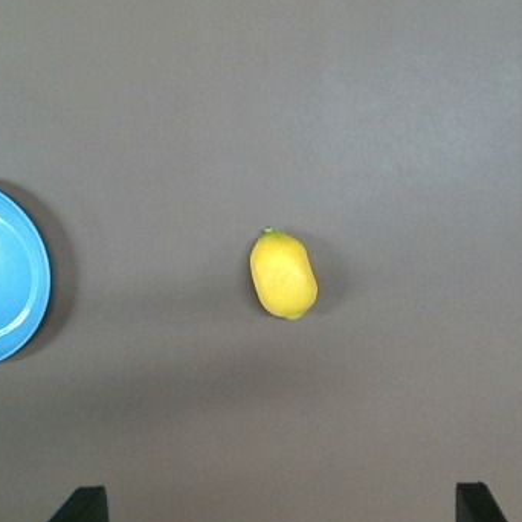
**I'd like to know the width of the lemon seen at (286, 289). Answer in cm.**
about 5.7 cm

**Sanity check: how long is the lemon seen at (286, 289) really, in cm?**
about 9.4 cm

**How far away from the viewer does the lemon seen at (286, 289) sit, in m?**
about 0.559 m

